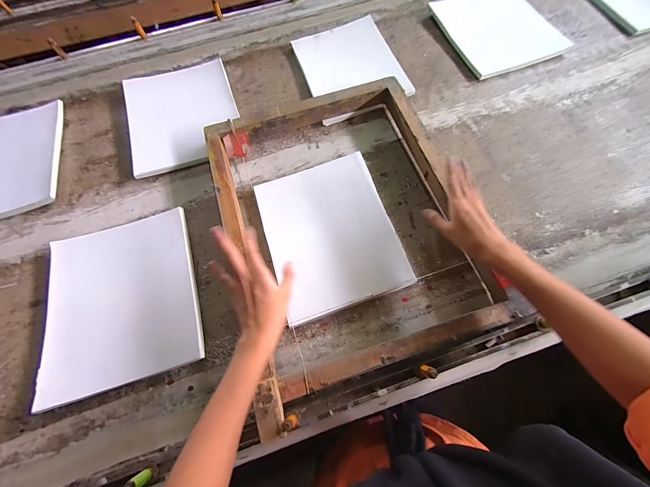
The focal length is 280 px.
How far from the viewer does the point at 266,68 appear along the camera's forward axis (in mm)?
666

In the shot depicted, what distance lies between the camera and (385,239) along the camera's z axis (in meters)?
0.478

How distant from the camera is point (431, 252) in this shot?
1.568ft

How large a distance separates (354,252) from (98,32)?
47.16 inches

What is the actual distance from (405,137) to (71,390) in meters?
0.684

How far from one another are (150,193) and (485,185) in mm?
651

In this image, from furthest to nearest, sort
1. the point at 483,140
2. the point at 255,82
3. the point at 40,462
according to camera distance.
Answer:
1. the point at 255,82
2. the point at 483,140
3. the point at 40,462

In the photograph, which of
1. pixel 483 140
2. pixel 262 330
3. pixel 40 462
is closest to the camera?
pixel 262 330

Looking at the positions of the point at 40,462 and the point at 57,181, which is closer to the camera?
the point at 40,462

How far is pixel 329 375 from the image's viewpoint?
0.370 metres

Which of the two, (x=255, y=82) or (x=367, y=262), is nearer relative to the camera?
(x=367, y=262)

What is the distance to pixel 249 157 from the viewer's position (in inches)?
22.41

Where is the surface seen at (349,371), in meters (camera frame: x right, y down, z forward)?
(0.033, 0.172, 0.372)

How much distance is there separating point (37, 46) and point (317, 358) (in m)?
1.352

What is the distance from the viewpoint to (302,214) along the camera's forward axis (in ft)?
1.683

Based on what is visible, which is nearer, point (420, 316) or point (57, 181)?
point (420, 316)

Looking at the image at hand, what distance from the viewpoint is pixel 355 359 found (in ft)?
1.233

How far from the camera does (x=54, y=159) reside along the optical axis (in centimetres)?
58.8

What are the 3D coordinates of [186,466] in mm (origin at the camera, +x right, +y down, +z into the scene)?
(-133, 215, 266)

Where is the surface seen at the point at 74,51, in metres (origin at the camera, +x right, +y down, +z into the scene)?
(-0.616, -0.473, 0.680)

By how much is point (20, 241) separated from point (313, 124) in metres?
0.607

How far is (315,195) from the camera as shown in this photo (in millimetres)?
521

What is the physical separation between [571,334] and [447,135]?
41.3cm
